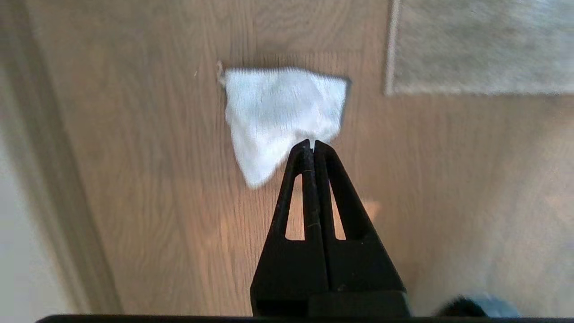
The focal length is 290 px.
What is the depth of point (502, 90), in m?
0.377
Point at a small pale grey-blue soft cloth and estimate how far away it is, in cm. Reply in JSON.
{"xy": [277, 112], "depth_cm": 31.3}
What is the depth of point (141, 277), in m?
0.466
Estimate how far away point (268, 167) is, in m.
0.362
